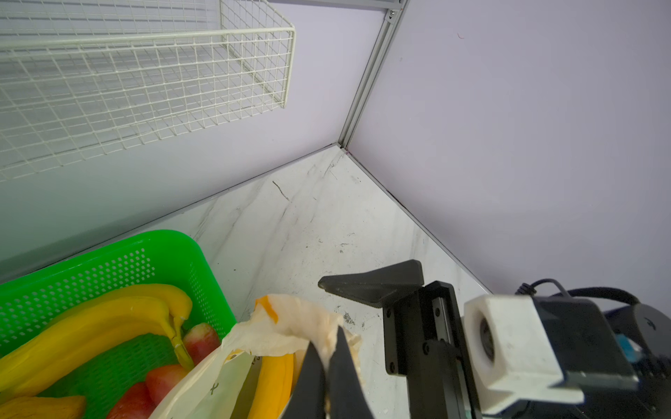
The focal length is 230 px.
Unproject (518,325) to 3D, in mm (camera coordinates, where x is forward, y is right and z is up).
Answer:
(98, 79, -47)

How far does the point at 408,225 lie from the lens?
684 mm

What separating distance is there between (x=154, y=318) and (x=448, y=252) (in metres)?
0.699

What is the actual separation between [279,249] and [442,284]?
1.287ft

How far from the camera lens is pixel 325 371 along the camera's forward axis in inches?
2.84

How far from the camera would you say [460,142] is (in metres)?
0.589

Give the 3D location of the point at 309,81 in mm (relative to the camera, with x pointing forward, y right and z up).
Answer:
(541, -45, 268)

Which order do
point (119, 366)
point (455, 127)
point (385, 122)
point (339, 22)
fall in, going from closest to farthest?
point (119, 366), point (339, 22), point (455, 127), point (385, 122)

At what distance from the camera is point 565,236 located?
20.41 inches

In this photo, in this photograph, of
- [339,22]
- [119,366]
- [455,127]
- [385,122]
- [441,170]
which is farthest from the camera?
[385,122]

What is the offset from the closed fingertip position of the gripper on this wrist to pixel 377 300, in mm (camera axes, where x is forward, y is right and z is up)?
(109, 42, -25)

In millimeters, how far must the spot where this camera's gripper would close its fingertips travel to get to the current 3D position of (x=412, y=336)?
123

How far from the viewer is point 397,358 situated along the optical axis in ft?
0.625

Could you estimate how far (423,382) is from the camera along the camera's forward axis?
161 millimetres

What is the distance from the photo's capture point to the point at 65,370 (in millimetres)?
303

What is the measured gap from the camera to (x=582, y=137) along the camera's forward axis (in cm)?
44.2

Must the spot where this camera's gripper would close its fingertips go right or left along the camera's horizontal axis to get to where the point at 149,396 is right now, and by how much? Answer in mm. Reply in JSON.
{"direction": "left", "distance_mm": 232}

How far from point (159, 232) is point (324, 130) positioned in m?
0.502

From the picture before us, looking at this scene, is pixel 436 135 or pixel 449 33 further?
pixel 436 135

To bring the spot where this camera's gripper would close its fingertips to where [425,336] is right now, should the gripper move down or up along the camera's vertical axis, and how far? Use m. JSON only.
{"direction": "down", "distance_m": 0.039}

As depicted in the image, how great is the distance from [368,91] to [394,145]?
0.168m

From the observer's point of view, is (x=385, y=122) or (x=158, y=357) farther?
(x=385, y=122)

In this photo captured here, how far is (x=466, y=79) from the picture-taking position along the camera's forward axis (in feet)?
1.738

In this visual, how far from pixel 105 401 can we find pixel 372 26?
2.623 feet

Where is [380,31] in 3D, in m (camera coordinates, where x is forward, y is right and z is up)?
(0.592, 0.128, 0.412)

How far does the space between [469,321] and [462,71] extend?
0.579m

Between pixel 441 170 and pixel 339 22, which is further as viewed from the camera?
pixel 441 170
